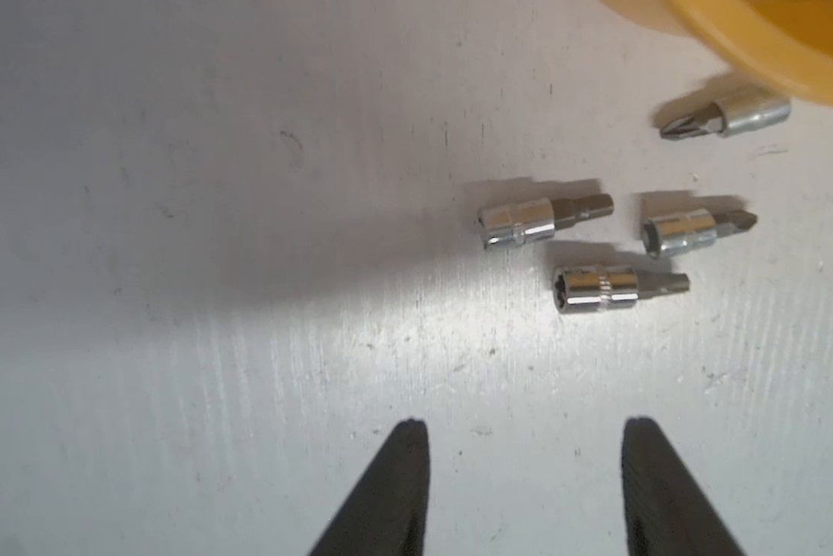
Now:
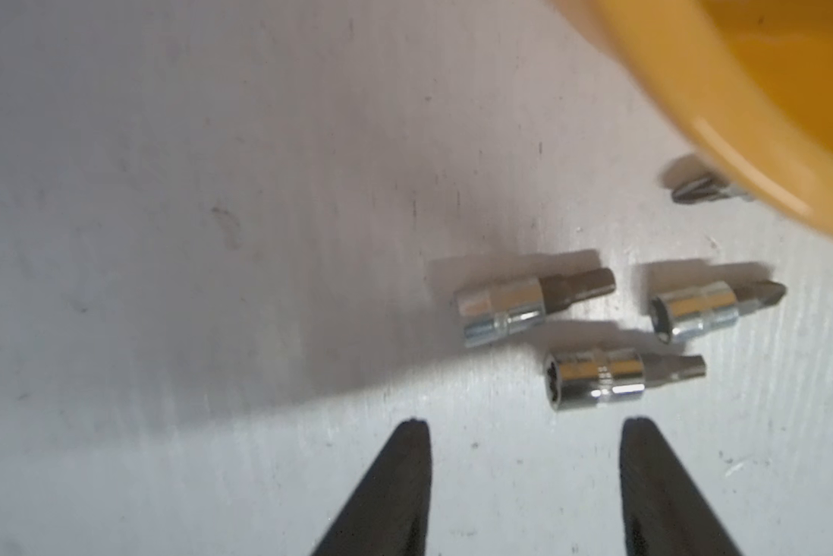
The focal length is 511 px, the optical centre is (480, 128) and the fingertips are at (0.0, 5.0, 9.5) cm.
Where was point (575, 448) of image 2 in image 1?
[578, 356]
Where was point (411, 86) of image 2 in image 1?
[446, 34]
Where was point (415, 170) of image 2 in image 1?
[447, 105]
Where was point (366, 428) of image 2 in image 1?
[399, 331]
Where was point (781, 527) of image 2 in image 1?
[757, 440]
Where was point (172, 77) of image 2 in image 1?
[252, 19]
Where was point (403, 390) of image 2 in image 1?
[432, 297]
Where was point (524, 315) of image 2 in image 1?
[538, 228]
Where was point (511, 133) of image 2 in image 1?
[527, 76]
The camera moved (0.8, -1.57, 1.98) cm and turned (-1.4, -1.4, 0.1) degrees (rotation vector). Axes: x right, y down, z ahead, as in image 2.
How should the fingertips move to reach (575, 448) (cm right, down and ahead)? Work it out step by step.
Same point in image 1: (578, 356)
Lens distortion: small
Without the rotation = (578, 356) rotated by (1.4, 1.4, -0.1) degrees = (590, 342)
Disparity in y = 342 − 448 = -106 px
Pixels from centre = 342 − 128 = 214 px
Depth = (focal length × move down − pixels from centre × move ahead) / disparity = (511 × (-1.57) − 214 × 1.98) / (-106) = (-802.27 − 423.72) / (-106) = -1225.99 / (-106) = 11.6 cm
Right of the camera ≈ 2.1 cm
Down from the camera ≈ 6.8 cm
Offset = (right, down, depth) − fingertips = (2.1, 6.8, 11.6) − (0.0, 5.0, 9.5) = (2.1, 1.8, 2.1) cm
Would the fingertips close on that exact spot? no
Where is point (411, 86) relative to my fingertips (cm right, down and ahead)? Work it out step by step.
Same point in image 1: (446, 34)
Lens distortion: small
Without the rotation = (446, 34) rotated by (1.4, 1.4, -0.1) degrees = (458, 21)
Disparity in y = 21 − 86 = -65 px
Pixels from centre = 21 − 128 = -107 px
Depth = (focal length × move down − pixels from centre × move ahead) / disparity = (511 × (-1.57) − (-107) × 1.98) / (-65) = (-802.27 − (-211.86)) / (-65) = -590.41 / (-65) = 9.1 cm
Right of the camera = (x − centre x) × depth / focal length = (411 − 480) × 9.1 / 511 = -1.2 cm
Down from the camera = (y − centre y) × depth / focal length = (86 − 128) × 9.1 / 511 = -0.7 cm
Offset = (right, down, depth) − fingertips = (-1.2, -0.7, 9.1) − (0.0, 5.0, 9.5) = (-1.2, -5.7, -0.4) cm
Would the fingertips close on that exact spot? no
